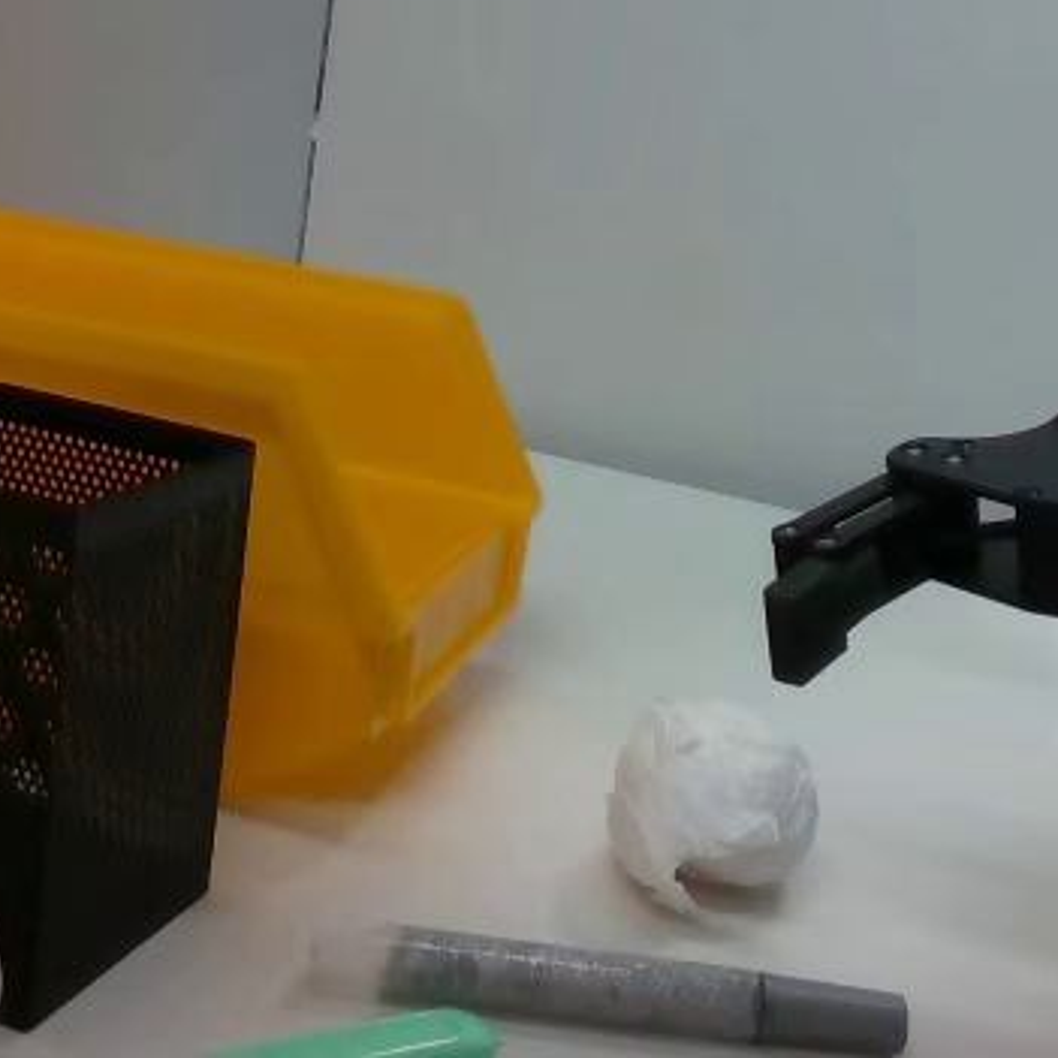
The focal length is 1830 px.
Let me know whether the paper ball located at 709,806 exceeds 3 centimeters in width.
yes

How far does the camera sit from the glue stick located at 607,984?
~398 millimeters

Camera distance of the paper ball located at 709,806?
~445 millimeters

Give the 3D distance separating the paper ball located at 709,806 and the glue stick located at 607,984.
~60 millimeters

